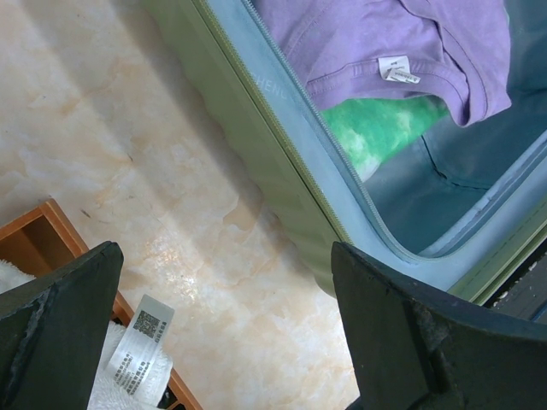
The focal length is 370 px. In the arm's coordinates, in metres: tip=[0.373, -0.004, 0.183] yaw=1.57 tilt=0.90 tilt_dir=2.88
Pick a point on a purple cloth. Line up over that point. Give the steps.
Purple cloth: at (332, 34)
Going straight down, the gripper lands at: (161, 226)
Offset right in the picture ≈ 0.114 m
Offset up in the picture ≈ 0.144 m
Picture right, in the arm's axes = (cos(yaw), sin(yaw)) = (cos(1.57), sin(1.57)) = (0.001, 1.000)
Picture up, in the arm's axes = (-sin(yaw), cos(yaw)) = (-1.000, 0.001)
Move = offset right × picture right + offset up × picture up = 0.114 × (0.001, 1.000) + 0.144 × (-1.000, 0.001) = (-0.144, 0.114) m
New position = tip + move = (0.373, -0.004) + (-0.144, 0.114) = (0.229, 0.110) m
Distance to move = √((-0.144)² + 0.114²) = 0.184 m
Lined up before moving (within 0.02 m)? 0.184 ≥ 0.02, so no
